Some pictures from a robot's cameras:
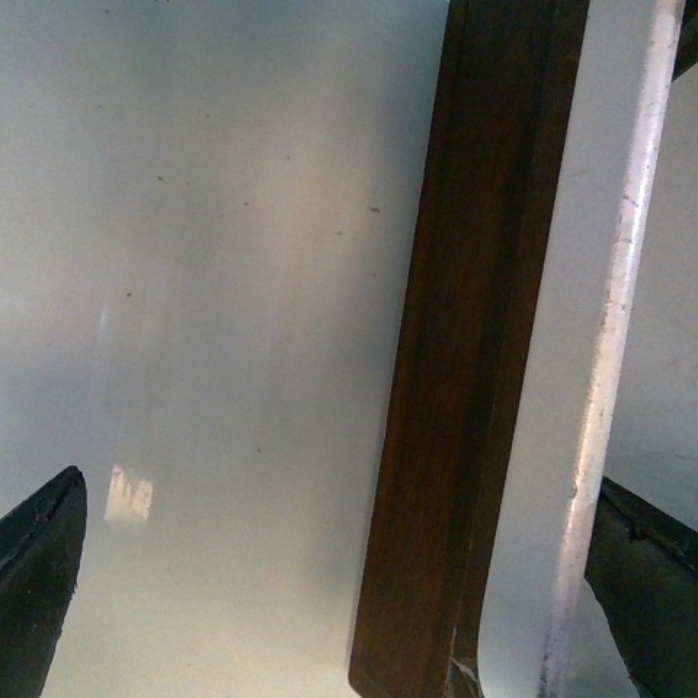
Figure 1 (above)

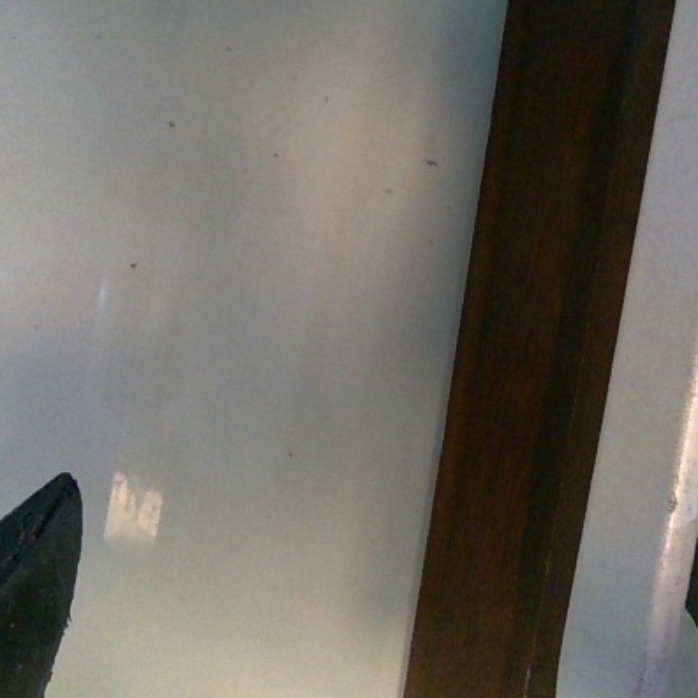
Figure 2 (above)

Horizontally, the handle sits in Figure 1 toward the right.
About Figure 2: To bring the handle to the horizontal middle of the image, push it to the left.
